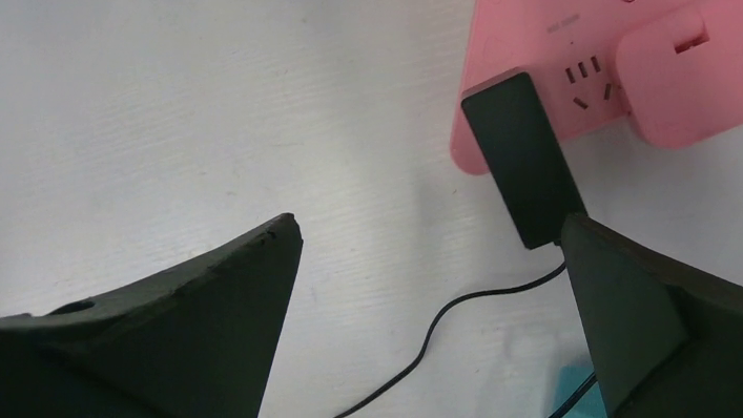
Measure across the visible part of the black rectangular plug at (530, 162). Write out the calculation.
Real size ≈ 2.9 cm
Endpoints: (494, 178), (560, 149)
Size in the image = √((560 − 494)² + (178 − 149)²) = 72 px
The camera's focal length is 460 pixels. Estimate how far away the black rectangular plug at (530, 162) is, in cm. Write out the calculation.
Distance = focal length × real size ÷ size in the image = 460 × 2.9 ÷ 72 = 18.5 cm
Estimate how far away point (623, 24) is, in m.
0.207
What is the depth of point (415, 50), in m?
0.265
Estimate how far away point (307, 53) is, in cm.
27.9
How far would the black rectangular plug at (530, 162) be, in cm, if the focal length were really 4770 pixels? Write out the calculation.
Distance = focal length × real size ÷ size in the image = 4770 × 2.9 ÷ 72 = 192.1 cm
